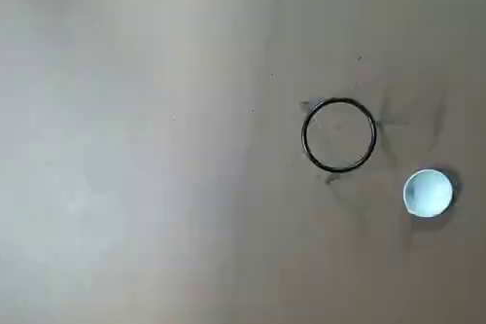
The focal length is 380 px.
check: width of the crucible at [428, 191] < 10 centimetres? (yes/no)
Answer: Yes.
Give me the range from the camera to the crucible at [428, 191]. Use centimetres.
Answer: Looks like 53.0 centimetres.
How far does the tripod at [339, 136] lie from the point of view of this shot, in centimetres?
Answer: It's 53.2 centimetres away.
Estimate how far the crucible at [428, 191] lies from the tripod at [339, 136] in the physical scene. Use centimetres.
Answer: 14.7 centimetres
